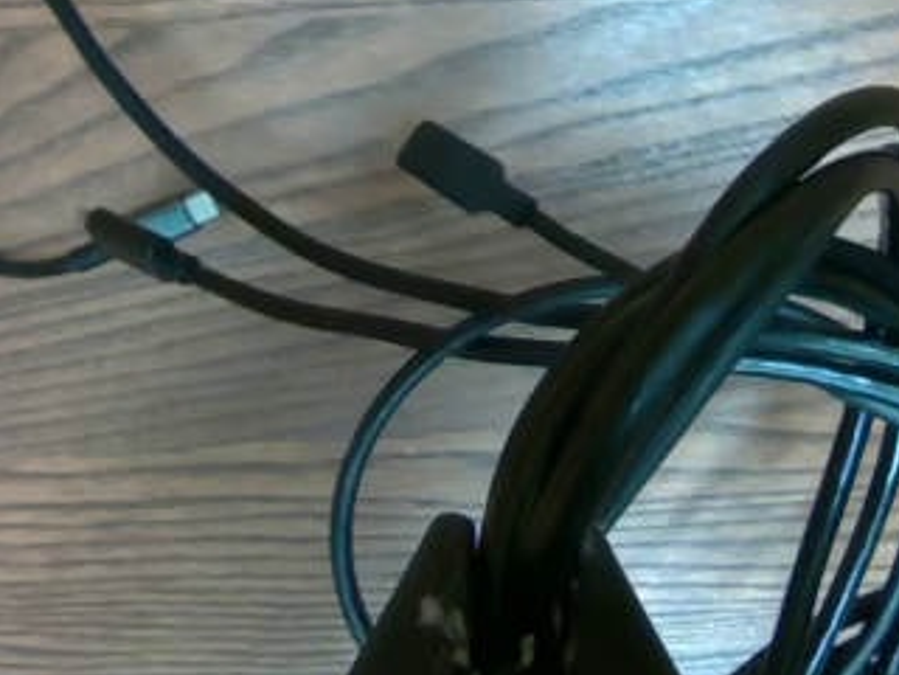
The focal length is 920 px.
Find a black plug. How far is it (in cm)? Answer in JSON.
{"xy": [450, 164], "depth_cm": 25.4}
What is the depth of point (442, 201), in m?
0.255
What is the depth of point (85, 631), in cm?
26.7
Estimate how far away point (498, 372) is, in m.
0.261
